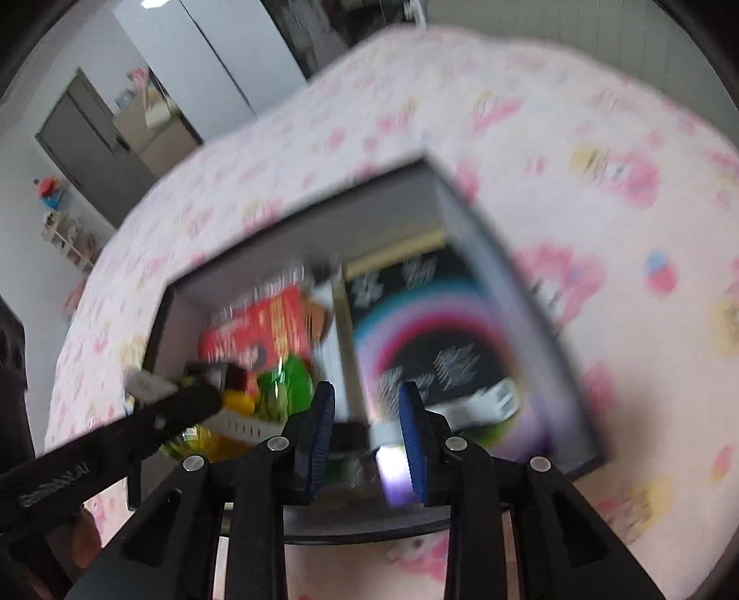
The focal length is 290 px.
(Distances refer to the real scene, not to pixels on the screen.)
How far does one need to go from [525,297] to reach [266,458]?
12.7cm

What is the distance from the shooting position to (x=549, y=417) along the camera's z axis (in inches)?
4.94

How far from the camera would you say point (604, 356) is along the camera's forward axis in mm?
135

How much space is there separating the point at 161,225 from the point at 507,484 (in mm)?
907

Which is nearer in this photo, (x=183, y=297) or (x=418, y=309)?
(x=418, y=309)

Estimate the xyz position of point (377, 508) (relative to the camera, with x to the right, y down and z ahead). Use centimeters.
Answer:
(0.7, 12.7, 15.6)

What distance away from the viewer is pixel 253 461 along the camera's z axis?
69 millimetres

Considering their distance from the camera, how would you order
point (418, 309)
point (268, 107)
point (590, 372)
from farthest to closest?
1. point (268, 107)
2. point (418, 309)
3. point (590, 372)

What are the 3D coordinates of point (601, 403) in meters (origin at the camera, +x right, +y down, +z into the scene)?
(0.148, 0.056, 0.127)

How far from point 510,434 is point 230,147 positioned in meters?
1.06

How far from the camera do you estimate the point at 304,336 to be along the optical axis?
22.7 cm

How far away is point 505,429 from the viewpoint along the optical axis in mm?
145

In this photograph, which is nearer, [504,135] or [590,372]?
[590,372]

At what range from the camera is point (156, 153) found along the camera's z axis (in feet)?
4.49

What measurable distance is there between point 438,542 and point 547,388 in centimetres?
12.8

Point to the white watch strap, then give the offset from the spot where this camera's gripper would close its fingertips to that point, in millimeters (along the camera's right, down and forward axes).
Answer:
(481,406), offset (68, 18, 26)

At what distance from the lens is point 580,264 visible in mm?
169

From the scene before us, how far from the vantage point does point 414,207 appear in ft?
0.80
